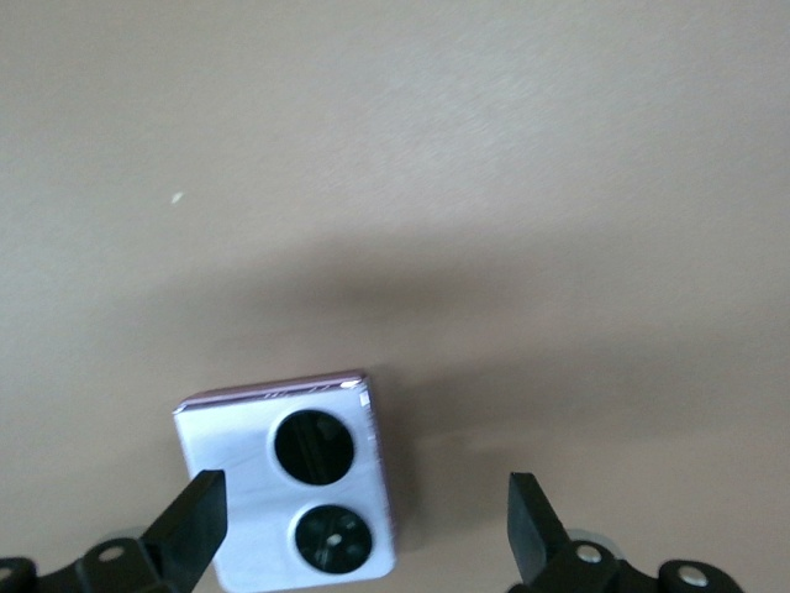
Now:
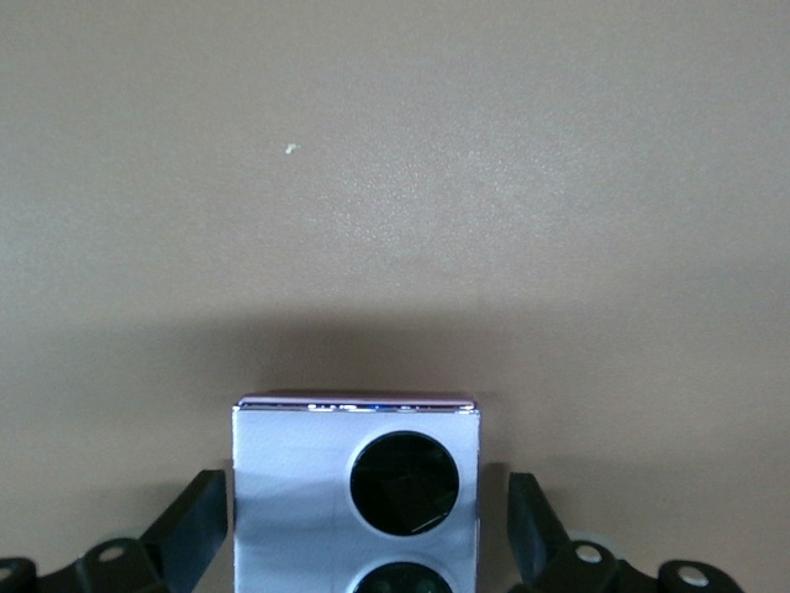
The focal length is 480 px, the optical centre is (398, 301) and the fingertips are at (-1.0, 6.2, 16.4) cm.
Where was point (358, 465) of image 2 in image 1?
[277, 438]
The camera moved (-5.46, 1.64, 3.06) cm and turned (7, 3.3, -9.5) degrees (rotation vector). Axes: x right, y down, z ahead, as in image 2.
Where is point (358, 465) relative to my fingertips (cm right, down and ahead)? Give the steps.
Same point in image 1: (277, 438)
Lens distortion: small
Without the rotation = (277, 438) rotated by (-7, -3.3, 9.5) degrees = (214, 481)
Shift in x = 214 − 358 = -144 px
Pixels from centre = 214 − 398 = -184 px
Depth = (focal length × move right − pixels from centre × move ahead) / shift = (480 × (-5.46) − (-184) × 3.06) / (-144) = (-2620.8 − (-563.04)) / (-144) = -2057.76 / (-144) = 14.3 cm
Right of the camera = (x − centre x) × depth / focal length = (358 − 398) × 14.3 / 480 = -1.2 cm
Down from the camera = (y − centre y) × depth / focal length = (465 − 301) × 14.3 / 480 = 4.9 cm
Offset = (right, down, depth) − fingertips = (-1.2, 4.9, 14.3) − (-1.0, 6.2, 16.4) = (-0.2, -1.3, -2.1) cm
Between the fingers? maybe
